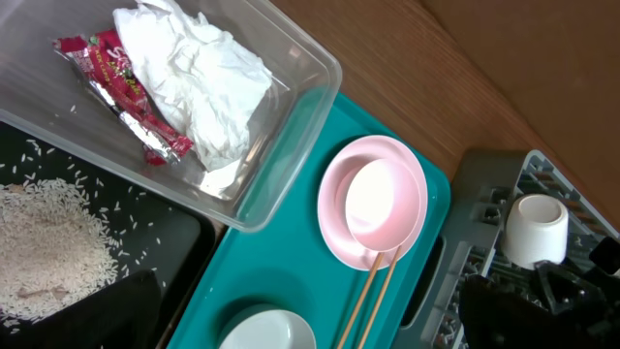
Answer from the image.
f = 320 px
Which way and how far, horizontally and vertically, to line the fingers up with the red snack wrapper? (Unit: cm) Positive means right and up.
(-18.8, +4.8)
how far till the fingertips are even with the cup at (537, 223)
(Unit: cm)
28.0
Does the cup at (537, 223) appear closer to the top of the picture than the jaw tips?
yes
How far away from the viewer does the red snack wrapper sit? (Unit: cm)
27.1
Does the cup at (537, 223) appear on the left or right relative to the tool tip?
right
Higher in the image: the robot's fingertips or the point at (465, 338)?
the robot's fingertips
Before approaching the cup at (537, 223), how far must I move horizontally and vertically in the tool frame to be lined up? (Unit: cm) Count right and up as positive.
(+30.5, -17.1)
